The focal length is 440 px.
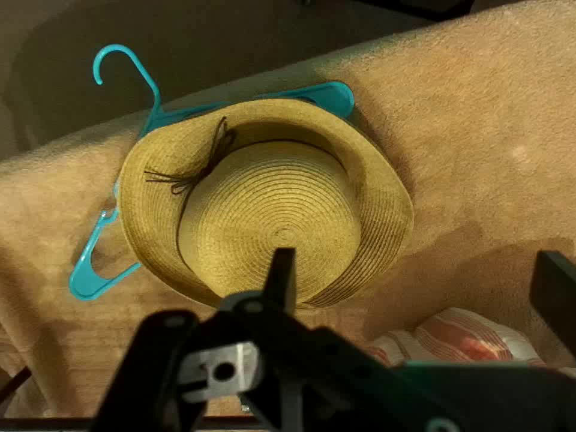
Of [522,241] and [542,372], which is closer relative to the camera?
[542,372]

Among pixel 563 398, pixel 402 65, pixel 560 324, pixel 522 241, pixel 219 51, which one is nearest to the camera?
pixel 563 398

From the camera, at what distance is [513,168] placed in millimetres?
493

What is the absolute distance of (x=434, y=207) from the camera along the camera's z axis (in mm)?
524

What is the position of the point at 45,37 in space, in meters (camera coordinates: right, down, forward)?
(-0.661, -0.491, 1.281)

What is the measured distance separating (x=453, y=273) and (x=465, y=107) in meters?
0.210

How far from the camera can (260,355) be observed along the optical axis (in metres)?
0.105

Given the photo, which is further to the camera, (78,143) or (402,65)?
(78,143)

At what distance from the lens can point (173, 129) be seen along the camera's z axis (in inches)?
18.97

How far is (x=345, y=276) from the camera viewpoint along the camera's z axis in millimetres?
535

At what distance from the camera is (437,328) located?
521 millimetres

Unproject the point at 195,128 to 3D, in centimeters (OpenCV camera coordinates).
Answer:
(-9.8, -9.4, 48.1)

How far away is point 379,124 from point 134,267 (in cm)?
36.7

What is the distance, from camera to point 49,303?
0.660 metres

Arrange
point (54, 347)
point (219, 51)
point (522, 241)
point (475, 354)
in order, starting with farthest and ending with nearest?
1. point (219, 51)
2. point (54, 347)
3. point (522, 241)
4. point (475, 354)

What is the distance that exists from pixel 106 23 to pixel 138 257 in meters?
0.957

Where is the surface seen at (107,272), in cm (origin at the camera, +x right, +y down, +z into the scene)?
(-24.5, 7.7, 62.6)

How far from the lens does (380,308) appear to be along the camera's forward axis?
1.909 feet

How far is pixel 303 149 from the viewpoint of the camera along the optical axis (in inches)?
17.51

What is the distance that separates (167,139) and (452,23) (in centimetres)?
33.0

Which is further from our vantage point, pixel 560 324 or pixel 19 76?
pixel 19 76

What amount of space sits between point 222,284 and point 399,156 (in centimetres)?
24.9

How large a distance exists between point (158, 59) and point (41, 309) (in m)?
0.814
